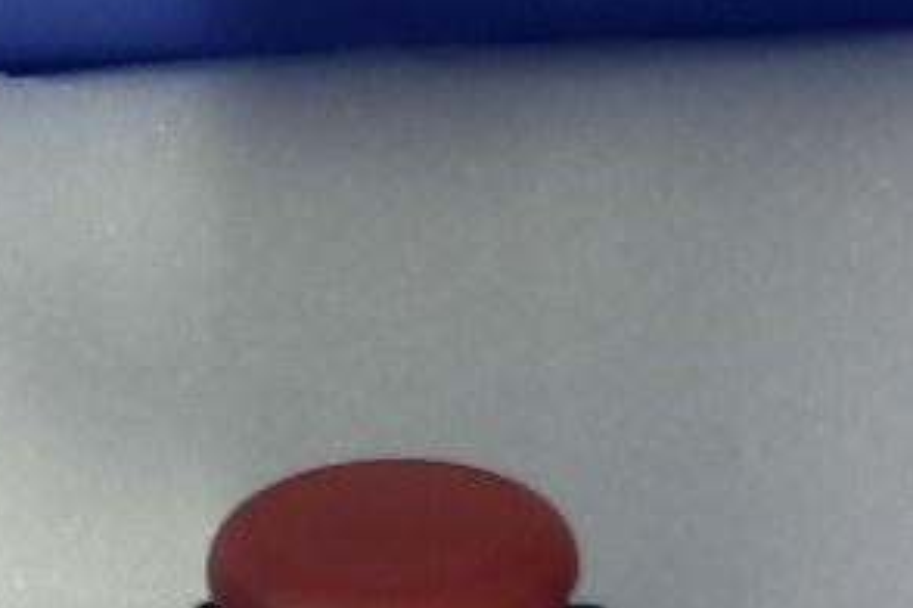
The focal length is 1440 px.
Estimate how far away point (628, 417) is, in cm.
18.9
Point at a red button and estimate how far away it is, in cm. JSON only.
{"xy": [402, 572], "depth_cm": 13.5}
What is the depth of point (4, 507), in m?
0.189
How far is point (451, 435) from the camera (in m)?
0.189
